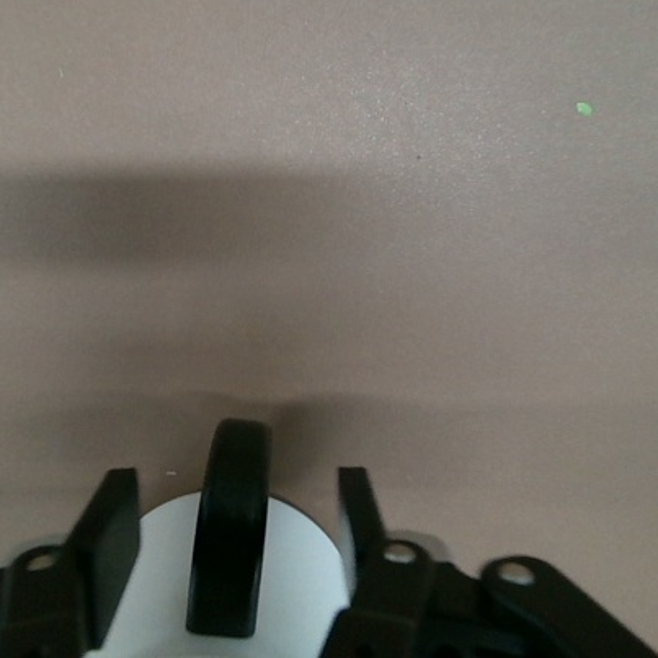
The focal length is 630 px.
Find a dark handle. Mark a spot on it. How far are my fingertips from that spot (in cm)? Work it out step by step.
Where the fingertips would meet: at (236, 498), depth ≈ 16.4 cm
Dark handle: at (231, 544), depth ≈ 15.2 cm
Forward = object depth − fingertip depth = 15.2 − 16.4 = -1.2 cm
Right of the fingertips ≈ -0.1 cm
Down from the fingertips ≈ 0.7 cm
Total distance = √(forward² + right² + down²) = √((-1.2)² + (-0.1)² + 0.7²) = 1.4 cm
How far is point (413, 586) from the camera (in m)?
0.105
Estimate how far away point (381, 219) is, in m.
0.199
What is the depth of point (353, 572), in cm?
12.6
